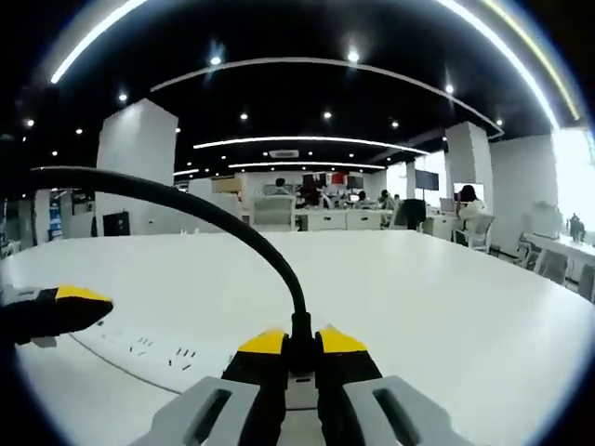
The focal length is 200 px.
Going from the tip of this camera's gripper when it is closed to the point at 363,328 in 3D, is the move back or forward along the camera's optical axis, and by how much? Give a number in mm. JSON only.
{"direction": "forward", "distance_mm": 31}

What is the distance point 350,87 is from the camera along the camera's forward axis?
261.9 centimetres

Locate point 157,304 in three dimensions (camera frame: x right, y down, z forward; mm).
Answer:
(-169, 81, 179)

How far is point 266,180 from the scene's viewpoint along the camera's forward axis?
5.098 m

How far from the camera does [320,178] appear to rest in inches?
186.15

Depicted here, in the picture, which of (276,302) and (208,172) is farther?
(208,172)

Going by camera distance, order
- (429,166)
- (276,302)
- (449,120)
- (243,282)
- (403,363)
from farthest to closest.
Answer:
(429,166)
(449,120)
(243,282)
(276,302)
(403,363)

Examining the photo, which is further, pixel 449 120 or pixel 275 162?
pixel 275 162

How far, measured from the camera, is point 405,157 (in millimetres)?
4927

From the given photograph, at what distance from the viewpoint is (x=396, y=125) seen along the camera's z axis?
3.787 meters

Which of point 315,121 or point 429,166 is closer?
point 315,121

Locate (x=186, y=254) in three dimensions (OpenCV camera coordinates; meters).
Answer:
(-0.267, 0.042, 0.409)

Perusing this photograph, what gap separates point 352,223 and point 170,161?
2959mm

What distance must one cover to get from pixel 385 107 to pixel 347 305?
4310 mm

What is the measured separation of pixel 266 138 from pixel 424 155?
470.7 cm

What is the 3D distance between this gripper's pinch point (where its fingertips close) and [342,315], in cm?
6.7

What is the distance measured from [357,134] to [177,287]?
210.76 inches

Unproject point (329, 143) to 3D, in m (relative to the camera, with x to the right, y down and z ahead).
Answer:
(0.753, -2.362, 4.574)

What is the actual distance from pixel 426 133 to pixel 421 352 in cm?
550.4

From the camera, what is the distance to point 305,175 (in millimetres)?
4710

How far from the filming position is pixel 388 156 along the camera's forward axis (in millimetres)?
4927

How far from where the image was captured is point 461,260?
1.055 ft

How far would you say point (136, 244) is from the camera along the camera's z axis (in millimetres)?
491

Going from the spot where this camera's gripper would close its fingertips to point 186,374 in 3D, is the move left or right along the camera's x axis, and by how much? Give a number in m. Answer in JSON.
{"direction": "left", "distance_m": 0.088}

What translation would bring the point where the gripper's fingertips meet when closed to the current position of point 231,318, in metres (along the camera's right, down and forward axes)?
(-0.078, 0.025, 0.047)

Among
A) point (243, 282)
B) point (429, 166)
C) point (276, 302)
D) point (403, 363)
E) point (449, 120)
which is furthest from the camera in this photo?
point (429, 166)

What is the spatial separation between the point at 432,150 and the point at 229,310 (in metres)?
6.559
